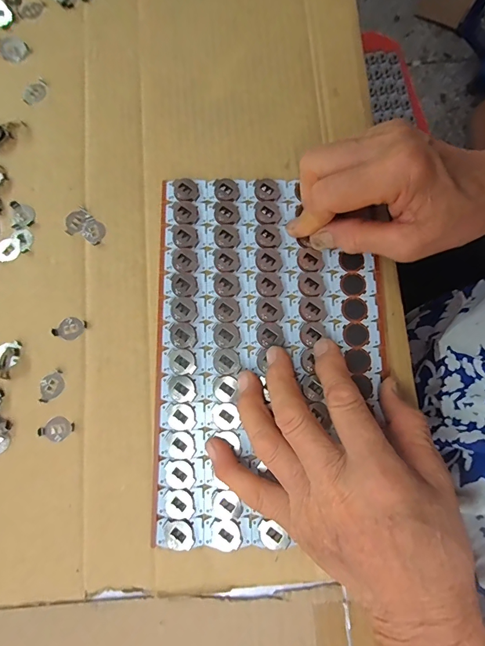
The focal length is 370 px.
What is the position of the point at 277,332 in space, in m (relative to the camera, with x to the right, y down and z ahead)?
(0.024, 0.007, 0.257)

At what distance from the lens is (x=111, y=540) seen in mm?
240

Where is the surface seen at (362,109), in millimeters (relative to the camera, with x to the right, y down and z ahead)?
(93, -165, 289)

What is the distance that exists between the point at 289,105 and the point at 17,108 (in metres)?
0.214

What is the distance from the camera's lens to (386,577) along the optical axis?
19.6 centimetres

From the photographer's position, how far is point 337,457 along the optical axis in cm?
20.1

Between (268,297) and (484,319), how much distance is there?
6.64 inches

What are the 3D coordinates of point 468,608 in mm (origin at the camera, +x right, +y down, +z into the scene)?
(114, 144, 188)

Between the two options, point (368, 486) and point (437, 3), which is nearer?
point (368, 486)

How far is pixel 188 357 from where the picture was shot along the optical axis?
25.3 cm

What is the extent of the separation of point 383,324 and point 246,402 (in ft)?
0.370

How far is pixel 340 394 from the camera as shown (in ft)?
0.693

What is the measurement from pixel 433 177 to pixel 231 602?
0.911 ft

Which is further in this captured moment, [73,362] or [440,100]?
[440,100]

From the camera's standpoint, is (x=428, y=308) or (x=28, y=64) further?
(x=428, y=308)

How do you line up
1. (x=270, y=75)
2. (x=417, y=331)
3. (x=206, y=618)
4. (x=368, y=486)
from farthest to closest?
(x=417, y=331) → (x=270, y=75) → (x=206, y=618) → (x=368, y=486)

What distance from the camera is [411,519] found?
186 mm

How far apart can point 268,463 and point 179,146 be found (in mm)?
239

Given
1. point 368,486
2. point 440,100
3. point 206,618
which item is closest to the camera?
point 368,486

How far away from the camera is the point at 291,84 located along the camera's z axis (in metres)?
0.299

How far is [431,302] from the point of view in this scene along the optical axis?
402 millimetres

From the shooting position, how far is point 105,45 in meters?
0.303

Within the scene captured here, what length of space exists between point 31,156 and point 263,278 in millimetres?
202
